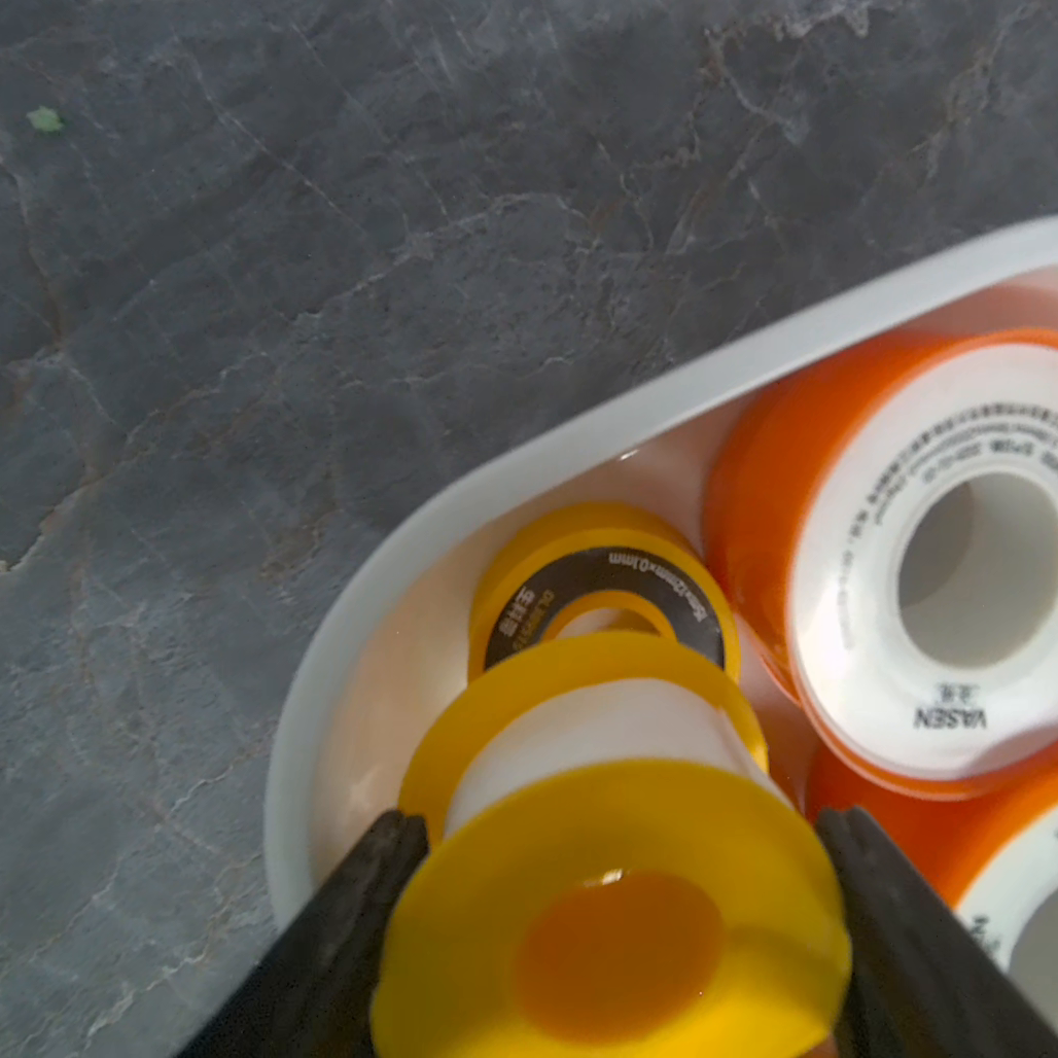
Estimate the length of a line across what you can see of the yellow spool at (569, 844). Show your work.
True span ~ 4.4 cm
Edge pixels: (433, 844), (819, 844)
Apparent span = 819 - 433 = 386 px
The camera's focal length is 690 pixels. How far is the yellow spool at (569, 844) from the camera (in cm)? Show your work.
Depth = focal length * true span / apparent span = 690 * 4.4 / 386 = 7.9 cm
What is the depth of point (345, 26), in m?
0.13
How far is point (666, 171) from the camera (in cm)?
14.5
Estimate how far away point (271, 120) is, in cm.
13.3
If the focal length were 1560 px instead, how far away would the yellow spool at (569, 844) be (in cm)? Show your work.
Depth = focal length * true span / apparent span = 1560 * 4.4 / 386 = 17.8 cm
